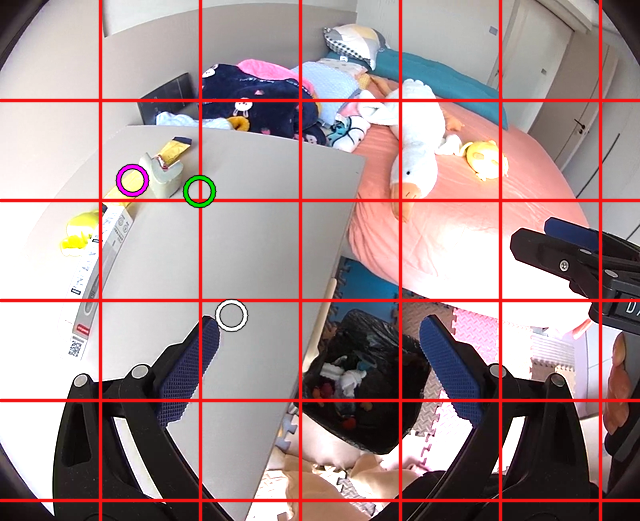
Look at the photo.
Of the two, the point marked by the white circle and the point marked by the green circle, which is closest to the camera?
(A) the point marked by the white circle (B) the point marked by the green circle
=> A
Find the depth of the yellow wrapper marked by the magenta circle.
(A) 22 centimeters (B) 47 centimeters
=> A
